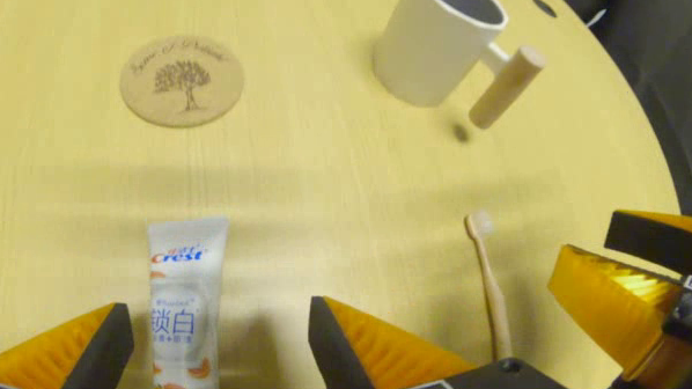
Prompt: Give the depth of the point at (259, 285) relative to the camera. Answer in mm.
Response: 216 millimetres

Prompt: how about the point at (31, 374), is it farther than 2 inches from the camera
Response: Yes

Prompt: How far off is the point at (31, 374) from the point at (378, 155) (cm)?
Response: 26.5 centimetres

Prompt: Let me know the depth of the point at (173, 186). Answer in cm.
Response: 22.2 centimetres

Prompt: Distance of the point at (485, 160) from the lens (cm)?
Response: 32.9 centimetres

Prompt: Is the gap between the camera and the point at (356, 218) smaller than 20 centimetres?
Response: No

